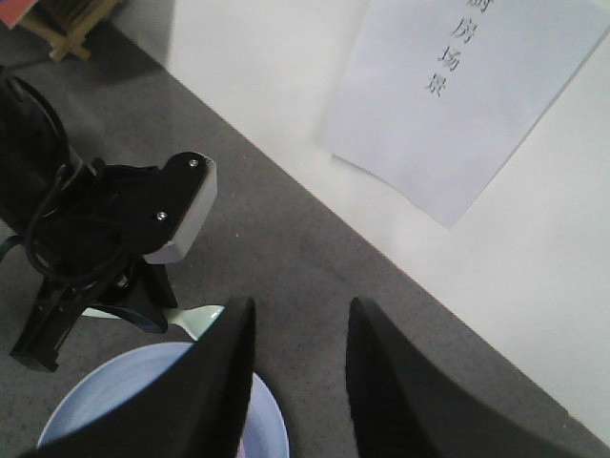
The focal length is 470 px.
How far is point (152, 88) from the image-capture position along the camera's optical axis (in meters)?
0.854

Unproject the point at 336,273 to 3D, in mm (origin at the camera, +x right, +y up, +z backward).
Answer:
(39, -81, -659)

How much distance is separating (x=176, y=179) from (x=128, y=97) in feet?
2.039

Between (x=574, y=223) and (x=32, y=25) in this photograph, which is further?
(x=32, y=25)

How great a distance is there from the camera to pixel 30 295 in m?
0.533

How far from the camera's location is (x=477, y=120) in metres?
0.512

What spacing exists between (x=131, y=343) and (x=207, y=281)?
11.8 cm

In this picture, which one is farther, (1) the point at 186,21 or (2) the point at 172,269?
(1) the point at 186,21

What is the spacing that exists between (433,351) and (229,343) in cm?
56.5

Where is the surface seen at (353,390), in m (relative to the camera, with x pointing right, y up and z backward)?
(0.010, -0.041, -0.110)

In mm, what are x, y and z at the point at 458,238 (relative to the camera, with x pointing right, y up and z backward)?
(188, -29, -597)

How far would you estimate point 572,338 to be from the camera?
546 millimetres

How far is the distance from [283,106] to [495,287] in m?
0.391

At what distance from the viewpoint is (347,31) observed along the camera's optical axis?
1.911ft

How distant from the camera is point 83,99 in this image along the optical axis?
31.01 inches

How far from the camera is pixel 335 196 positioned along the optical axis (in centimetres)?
72.2

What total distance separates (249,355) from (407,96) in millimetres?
492

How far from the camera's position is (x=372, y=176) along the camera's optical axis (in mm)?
653

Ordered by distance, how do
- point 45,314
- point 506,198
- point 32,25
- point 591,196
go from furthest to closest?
point 32,25 > point 506,198 > point 591,196 > point 45,314

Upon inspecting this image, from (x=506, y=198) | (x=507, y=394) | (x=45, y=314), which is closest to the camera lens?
(x=45, y=314)

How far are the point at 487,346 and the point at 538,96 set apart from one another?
33.6 cm

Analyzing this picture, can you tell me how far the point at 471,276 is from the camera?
23.97 inches

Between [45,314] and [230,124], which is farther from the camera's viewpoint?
[230,124]
